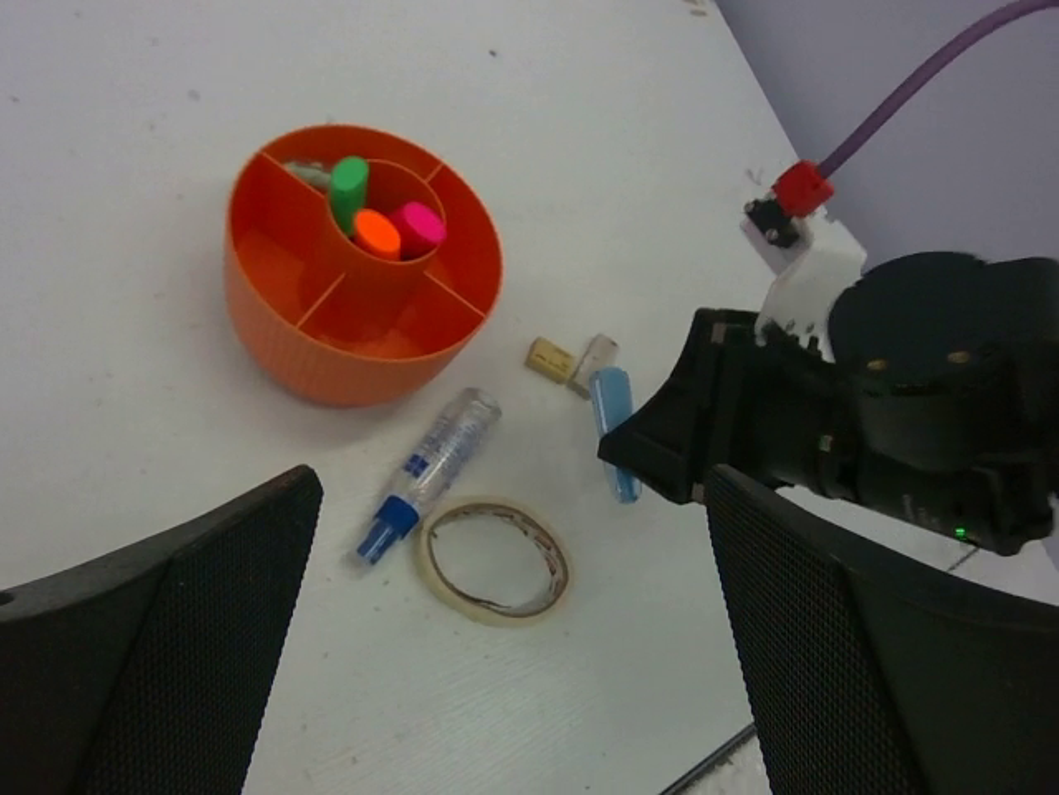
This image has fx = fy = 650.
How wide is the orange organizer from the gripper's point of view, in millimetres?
150

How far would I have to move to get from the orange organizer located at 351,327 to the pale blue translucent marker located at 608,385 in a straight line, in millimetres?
158

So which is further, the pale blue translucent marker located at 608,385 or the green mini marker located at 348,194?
pale blue translucent marker

